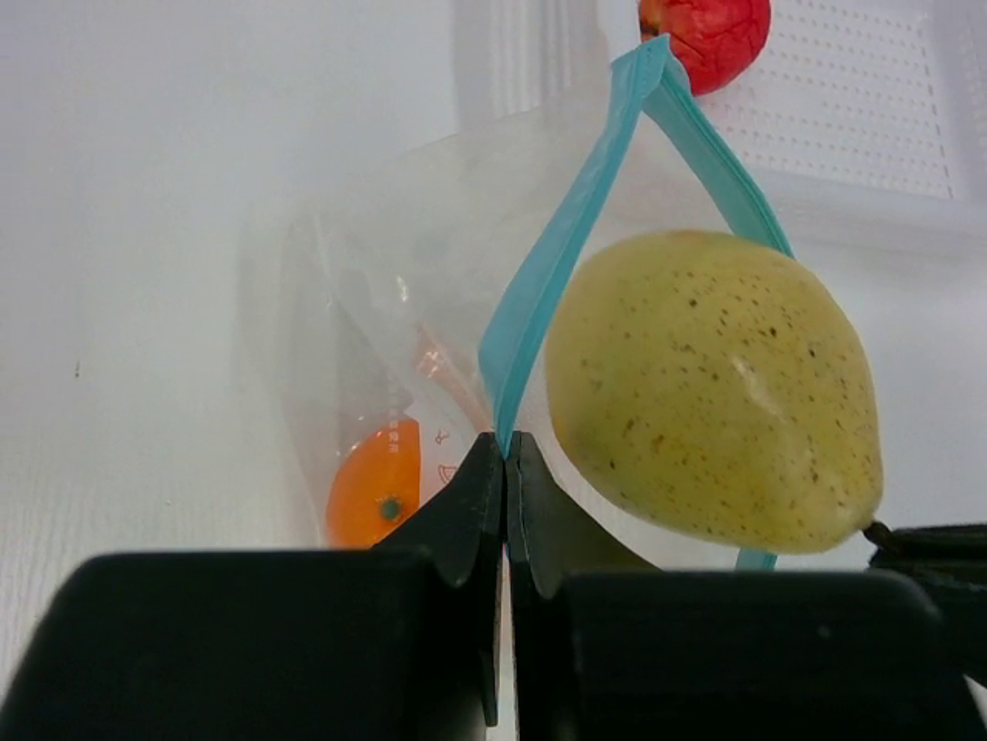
The range from the camera to the orange fruit at 375,494 is 26 cm.
To grasp the yellow pear, the gripper must open about 7 cm.
In this photo, of the yellow pear and the red fruit at 717,34, the one closer to the camera is the yellow pear.
